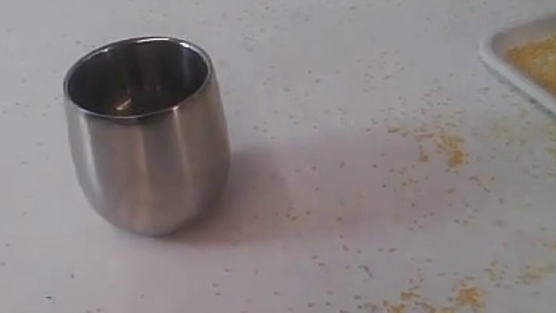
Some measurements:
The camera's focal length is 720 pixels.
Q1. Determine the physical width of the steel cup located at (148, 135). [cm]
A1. 7.2 centimetres

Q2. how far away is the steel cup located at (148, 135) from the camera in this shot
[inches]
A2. 12.0 inches

